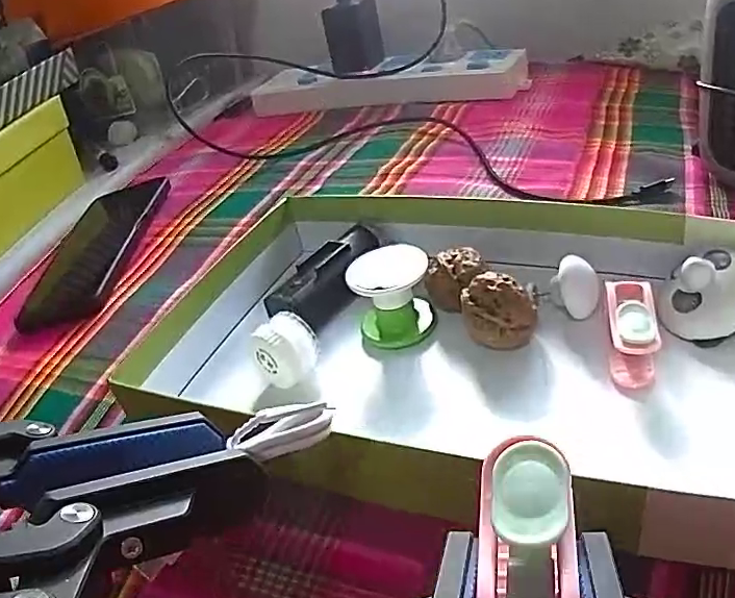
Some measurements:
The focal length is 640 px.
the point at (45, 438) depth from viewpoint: 139 mm
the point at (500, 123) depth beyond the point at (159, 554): 336 mm
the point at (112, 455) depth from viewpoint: 141 mm
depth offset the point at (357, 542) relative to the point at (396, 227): -118 mm
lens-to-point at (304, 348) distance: 254 mm
